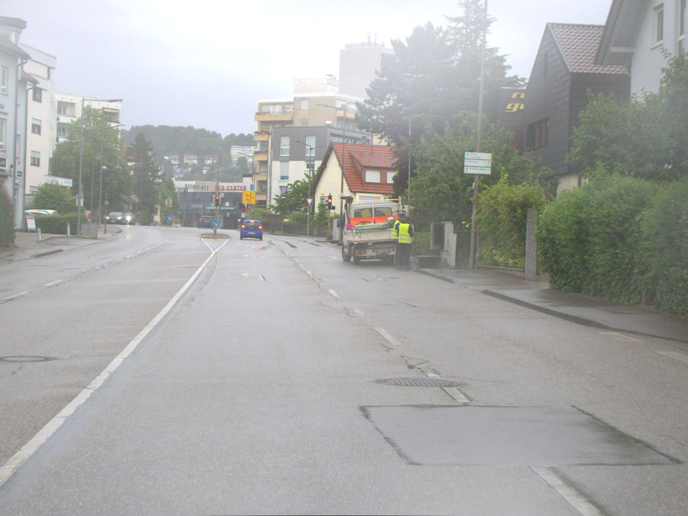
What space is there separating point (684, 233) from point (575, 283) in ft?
26.0

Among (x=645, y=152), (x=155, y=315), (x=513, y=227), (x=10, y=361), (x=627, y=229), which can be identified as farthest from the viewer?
(x=513, y=227)

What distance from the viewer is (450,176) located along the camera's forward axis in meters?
50.6

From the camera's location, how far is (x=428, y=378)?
1511 centimetres

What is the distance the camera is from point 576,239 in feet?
96.2

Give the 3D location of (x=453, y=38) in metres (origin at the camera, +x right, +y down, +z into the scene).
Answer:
(5.31, -10.53, 71.40)

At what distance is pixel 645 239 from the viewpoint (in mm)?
26509

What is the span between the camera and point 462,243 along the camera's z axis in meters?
49.4

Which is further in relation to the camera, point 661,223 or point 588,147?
point 588,147

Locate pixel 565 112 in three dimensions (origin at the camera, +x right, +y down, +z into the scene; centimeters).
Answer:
(855, -560, 5699)

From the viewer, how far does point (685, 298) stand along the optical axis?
23.8m

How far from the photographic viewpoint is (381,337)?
19.6 m

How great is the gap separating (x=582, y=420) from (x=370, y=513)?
4290mm

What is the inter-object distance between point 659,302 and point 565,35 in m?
32.9

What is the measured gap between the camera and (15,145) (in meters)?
78.4

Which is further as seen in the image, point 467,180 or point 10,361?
point 467,180

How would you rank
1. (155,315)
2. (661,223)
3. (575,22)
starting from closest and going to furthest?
(155,315) < (661,223) < (575,22)

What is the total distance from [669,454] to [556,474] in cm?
121

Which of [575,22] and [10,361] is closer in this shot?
[10,361]

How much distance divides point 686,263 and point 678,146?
697 centimetres

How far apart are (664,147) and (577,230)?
2819 mm

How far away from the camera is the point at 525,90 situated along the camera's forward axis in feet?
225

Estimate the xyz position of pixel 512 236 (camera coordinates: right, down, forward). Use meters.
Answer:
(4.69, -0.59, 41.13)
